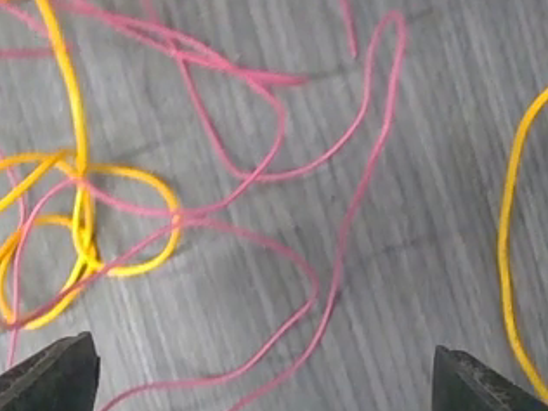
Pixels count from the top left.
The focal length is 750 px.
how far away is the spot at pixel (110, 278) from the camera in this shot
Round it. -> 0.20 m
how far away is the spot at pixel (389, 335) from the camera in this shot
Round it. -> 0.19 m
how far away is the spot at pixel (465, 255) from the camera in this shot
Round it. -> 0.18 m
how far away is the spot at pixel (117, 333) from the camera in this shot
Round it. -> 0.20 m
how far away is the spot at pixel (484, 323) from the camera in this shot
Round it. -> 0.18 m
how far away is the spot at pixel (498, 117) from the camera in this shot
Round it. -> 0.18 m
